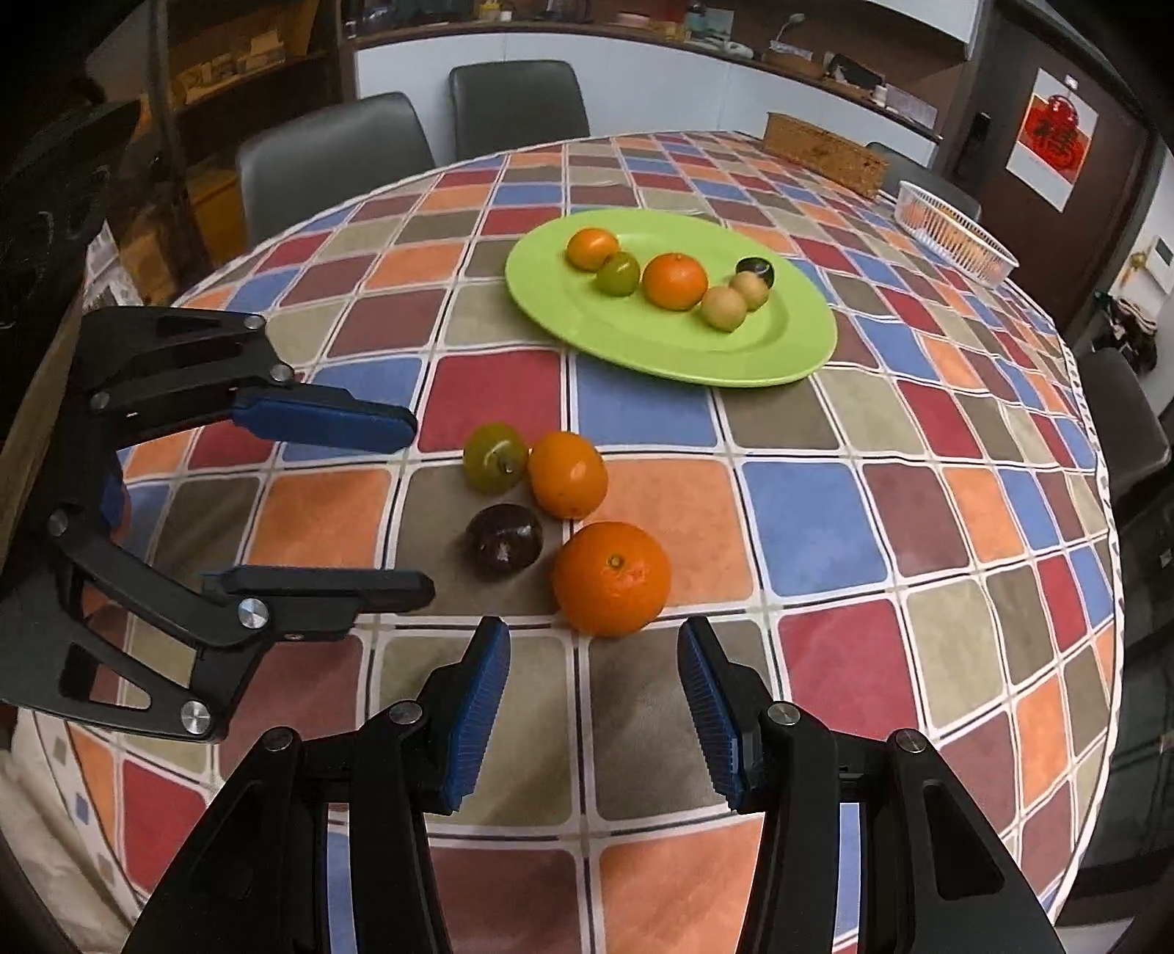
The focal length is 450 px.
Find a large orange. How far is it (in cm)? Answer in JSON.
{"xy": [611, 577], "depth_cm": 14.0}
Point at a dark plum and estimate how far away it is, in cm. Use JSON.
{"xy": [505, 540], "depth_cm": 15.5}
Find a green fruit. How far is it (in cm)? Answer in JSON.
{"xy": [496, 457], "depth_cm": 17.0}
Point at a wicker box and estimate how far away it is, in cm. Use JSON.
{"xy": [822, 158], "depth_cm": 59.4}
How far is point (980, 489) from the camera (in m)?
0.219
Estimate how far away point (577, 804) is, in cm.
12.7
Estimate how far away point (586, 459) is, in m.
0.168
